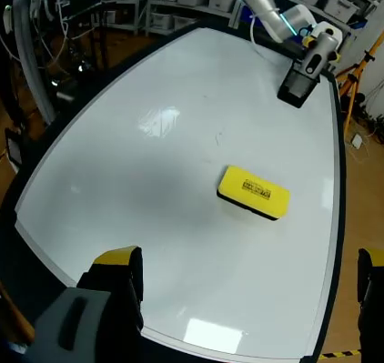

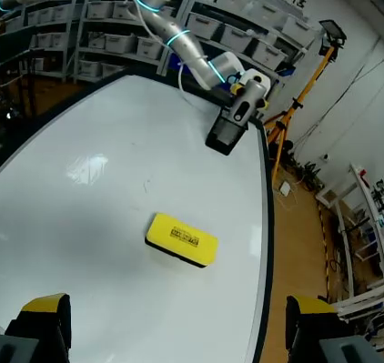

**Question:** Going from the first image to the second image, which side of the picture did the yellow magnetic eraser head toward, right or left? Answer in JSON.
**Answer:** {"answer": "left"}

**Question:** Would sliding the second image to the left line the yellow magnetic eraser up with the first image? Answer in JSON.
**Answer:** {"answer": "no"}

